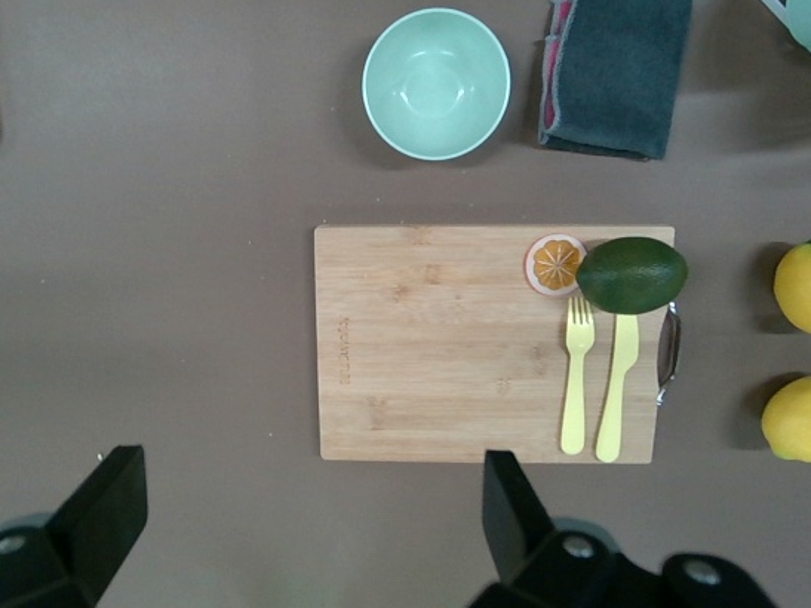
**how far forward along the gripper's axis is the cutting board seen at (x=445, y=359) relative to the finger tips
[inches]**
15.0

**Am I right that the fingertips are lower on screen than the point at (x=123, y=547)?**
no

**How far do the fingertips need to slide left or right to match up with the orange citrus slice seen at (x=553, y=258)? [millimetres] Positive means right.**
+193

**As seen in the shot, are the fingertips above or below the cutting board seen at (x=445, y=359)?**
below

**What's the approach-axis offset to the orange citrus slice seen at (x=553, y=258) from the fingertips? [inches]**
14.2

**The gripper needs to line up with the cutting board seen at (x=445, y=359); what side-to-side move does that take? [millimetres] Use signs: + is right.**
+99

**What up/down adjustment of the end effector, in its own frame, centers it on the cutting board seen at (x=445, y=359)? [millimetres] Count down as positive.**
+86

